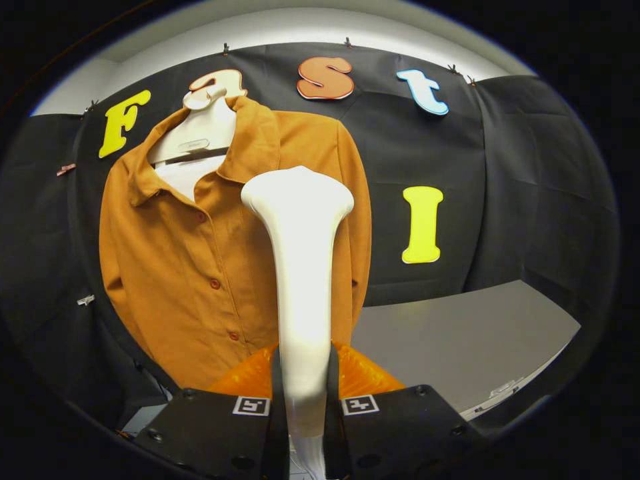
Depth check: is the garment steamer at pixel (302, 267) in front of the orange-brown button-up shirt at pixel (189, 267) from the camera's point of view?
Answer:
yes
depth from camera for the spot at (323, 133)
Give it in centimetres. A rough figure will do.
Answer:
Depth: 25 centimetres.
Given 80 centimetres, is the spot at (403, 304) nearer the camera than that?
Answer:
yes
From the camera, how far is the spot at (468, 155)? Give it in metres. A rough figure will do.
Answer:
The depth is 0.68 metres.
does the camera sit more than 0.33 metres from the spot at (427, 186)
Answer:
yes
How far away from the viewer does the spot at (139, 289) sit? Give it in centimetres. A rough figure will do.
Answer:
24 centimetres or so.
